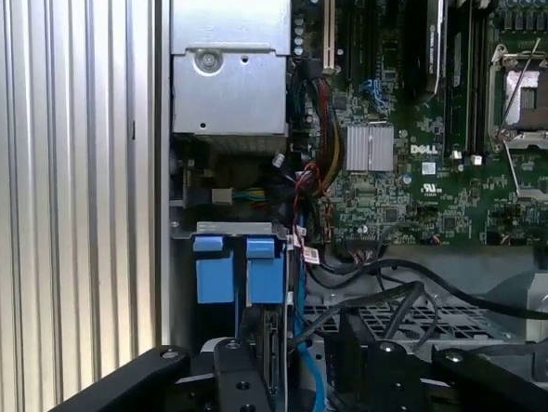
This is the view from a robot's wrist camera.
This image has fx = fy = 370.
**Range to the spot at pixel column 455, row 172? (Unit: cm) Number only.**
35.8

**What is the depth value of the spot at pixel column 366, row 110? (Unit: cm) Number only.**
35.1

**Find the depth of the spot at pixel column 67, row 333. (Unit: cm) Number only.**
36.0

